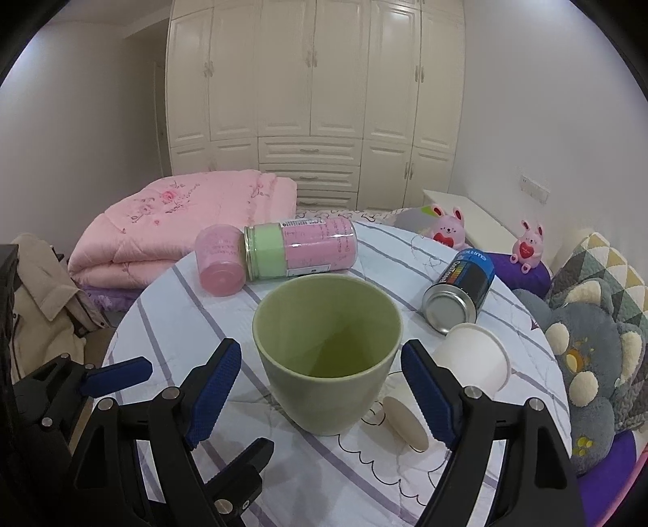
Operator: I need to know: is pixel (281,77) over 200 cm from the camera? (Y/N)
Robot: N
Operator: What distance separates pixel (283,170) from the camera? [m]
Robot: about 1.802 m
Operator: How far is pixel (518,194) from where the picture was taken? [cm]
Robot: about 101.3 cm
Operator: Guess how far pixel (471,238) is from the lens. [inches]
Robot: about 39.9 in
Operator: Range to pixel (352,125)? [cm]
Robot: about 158.8 cm
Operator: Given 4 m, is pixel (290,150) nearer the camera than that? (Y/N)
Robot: Y
